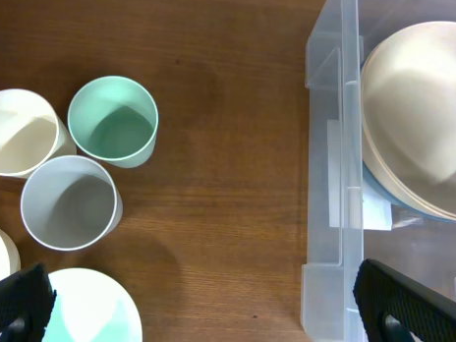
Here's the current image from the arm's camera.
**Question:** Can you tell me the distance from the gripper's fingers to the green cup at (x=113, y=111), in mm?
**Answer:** 276

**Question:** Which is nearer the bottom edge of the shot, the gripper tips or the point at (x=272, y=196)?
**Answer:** the gripper tips

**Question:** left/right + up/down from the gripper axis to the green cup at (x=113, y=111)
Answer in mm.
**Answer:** left 99, down 24

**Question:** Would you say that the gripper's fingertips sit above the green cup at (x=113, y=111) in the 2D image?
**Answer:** no

